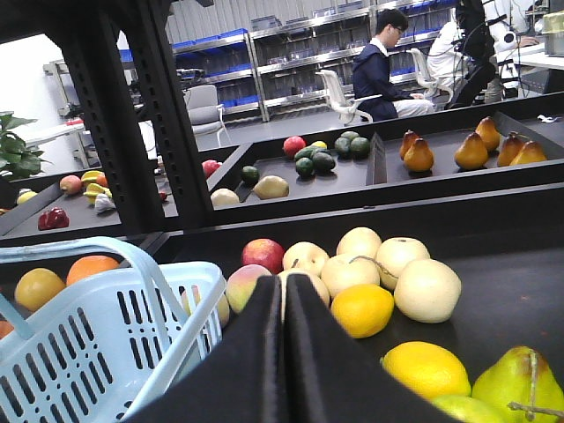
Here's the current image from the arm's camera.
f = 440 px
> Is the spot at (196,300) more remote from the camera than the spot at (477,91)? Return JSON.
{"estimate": false}
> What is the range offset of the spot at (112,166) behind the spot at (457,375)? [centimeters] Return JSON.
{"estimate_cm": 46.5}
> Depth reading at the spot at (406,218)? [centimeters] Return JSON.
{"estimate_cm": 78.6}
